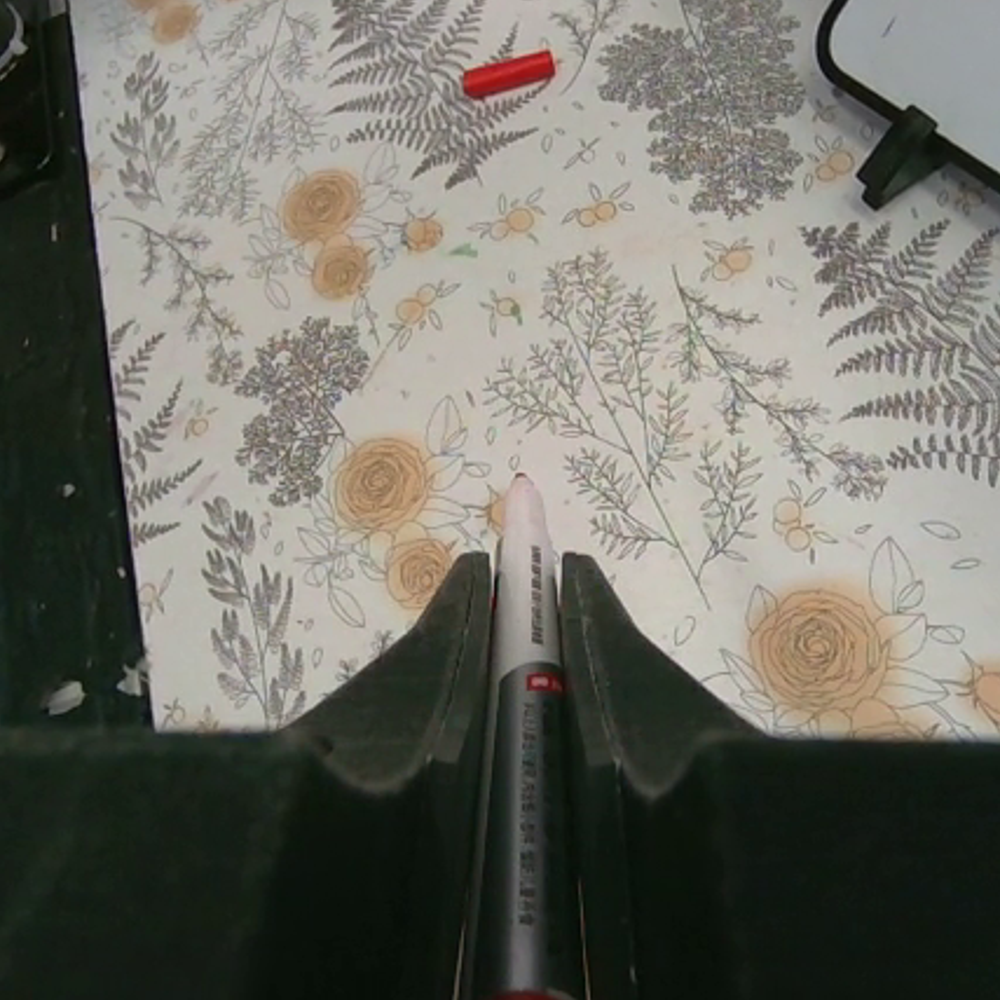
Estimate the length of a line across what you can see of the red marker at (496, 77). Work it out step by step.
Real span ≈ 4.1 cm
Edge pixels: (465, 86), (554, 63)
Span in pixels = √((554 − 465)² + (86 − 63)²) = 92 px
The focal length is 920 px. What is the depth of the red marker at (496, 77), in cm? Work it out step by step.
Distance = focal length × real span ÷ span in pixels = 920 × 4.1 ÷ 92 = 41.0 cm
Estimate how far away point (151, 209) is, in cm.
44.7
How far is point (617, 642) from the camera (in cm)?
10.6
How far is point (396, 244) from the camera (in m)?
0.402
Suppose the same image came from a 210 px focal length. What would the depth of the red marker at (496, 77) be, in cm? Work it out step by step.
Distance = focal length × real span ÷ span in pixels = 210 × 4.1 ÷ 92 = 9.4 cm
